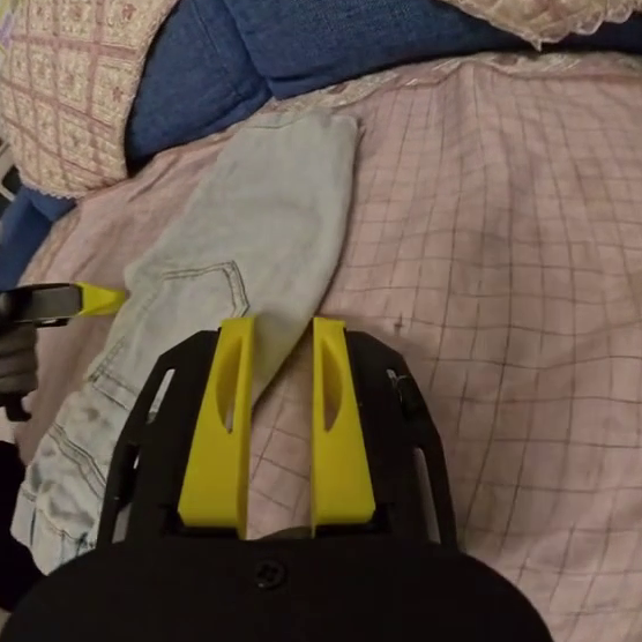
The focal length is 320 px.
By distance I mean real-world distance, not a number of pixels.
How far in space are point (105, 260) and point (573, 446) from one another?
574 millimetres

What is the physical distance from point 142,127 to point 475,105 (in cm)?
55.9

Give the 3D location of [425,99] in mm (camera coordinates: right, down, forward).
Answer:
(106, -215, 266)

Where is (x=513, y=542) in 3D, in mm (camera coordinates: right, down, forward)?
(85, 93, 106)

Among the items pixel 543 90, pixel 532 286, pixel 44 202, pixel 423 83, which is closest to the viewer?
pixel 532 286

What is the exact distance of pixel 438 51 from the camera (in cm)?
28.5

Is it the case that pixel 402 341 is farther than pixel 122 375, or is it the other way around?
pixel 122 375

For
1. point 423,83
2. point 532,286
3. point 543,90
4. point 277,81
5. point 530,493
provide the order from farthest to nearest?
point 277,81 → point 423,83 → point 543,90 → point 532,286 → point 530,493

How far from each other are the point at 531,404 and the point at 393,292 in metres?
0.098

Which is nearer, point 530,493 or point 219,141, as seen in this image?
point 530,493

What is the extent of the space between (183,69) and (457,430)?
59.5cm

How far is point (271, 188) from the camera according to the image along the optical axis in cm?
27.7

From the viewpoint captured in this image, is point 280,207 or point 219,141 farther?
point 219,141

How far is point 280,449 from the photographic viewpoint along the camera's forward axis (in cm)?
17.5

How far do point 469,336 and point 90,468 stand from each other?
27.7 cm

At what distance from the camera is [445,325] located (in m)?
0.167

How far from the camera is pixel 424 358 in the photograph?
16.4 centimetres

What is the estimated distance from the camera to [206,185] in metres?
0.327

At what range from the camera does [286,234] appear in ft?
0.793

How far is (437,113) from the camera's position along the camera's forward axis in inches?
9.77

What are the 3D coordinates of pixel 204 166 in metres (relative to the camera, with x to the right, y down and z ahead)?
(-0.163, -0.222, 0.415)

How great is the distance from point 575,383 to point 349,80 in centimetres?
43.9

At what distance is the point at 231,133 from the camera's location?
450 millimetres
